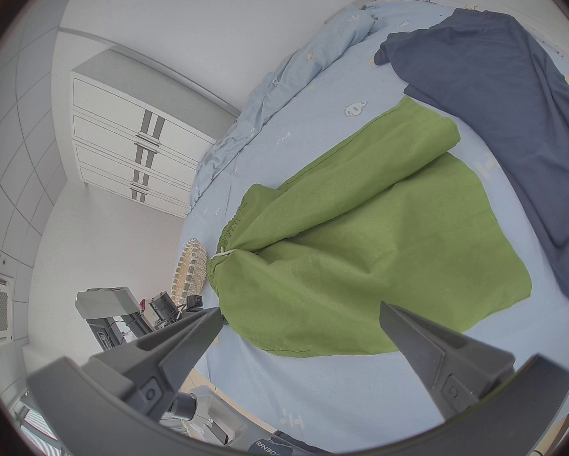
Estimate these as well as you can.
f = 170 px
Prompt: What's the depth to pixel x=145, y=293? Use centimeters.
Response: Roughly 238.0 cm.

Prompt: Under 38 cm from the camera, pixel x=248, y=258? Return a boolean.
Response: true

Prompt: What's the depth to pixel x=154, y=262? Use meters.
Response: It's roughly 2.328 m from the lens.

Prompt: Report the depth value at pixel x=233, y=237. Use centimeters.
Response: The camera is 34.5 cm from pixel x=233, y=237.

